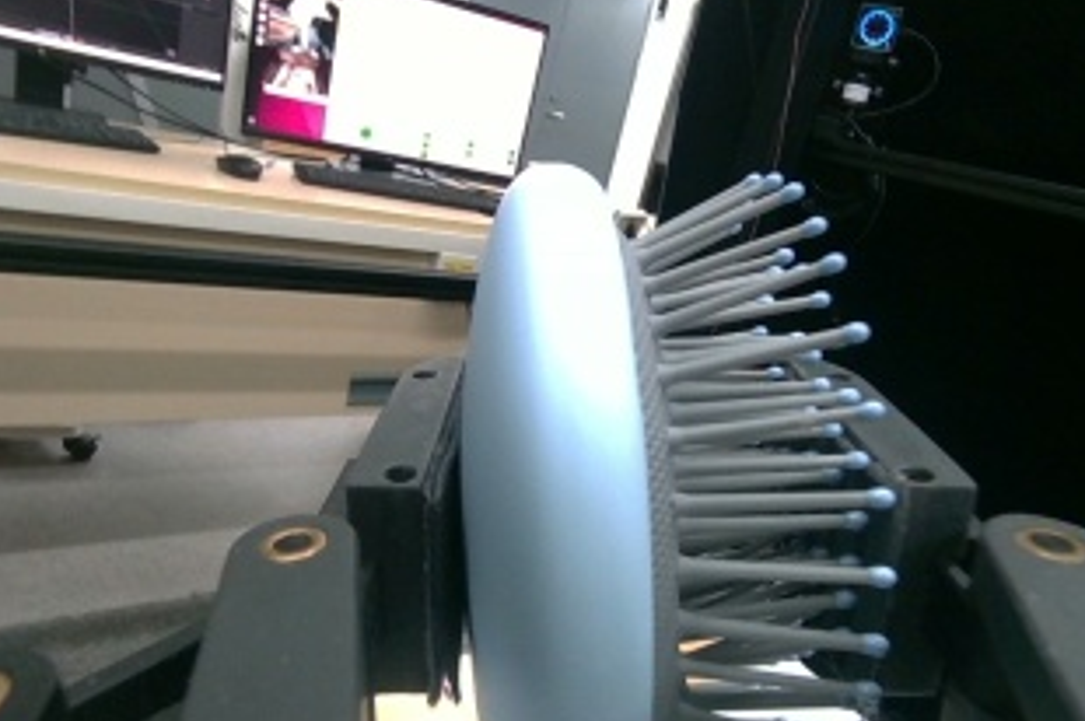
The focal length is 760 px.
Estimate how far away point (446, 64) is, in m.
1.615
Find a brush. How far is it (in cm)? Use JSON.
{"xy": [652, 544], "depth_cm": 7.2}
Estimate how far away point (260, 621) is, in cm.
6.3
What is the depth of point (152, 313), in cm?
123.4
